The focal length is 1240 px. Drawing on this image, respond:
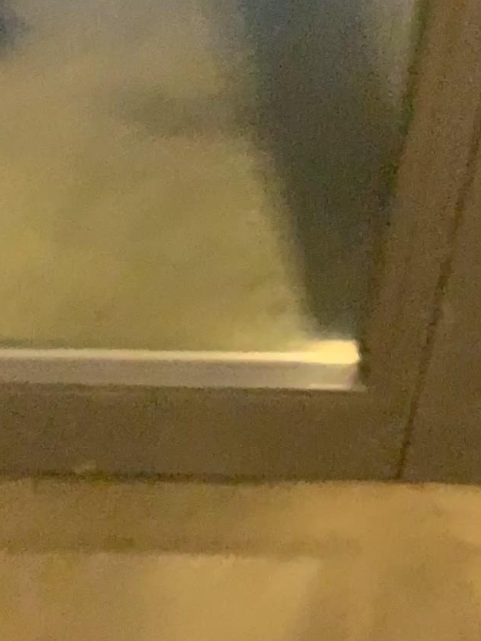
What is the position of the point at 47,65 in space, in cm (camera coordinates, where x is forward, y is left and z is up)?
(206, 32, 42)

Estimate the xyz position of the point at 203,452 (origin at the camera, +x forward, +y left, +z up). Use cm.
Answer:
(152, 5, -16)

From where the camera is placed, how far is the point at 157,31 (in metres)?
2.12

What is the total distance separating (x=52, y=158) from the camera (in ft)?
6.30

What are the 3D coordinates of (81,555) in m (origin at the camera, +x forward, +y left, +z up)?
(1.48, 0.19, -0.28)

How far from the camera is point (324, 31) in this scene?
6.99 ft

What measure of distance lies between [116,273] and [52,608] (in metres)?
0.52

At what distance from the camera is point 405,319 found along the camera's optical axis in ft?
4.28

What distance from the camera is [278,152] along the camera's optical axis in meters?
1.94

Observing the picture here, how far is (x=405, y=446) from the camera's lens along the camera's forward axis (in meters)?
1.50

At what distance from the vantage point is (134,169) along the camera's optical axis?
191 cm

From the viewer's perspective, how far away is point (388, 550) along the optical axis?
4.91ft

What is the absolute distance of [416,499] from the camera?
154 cm
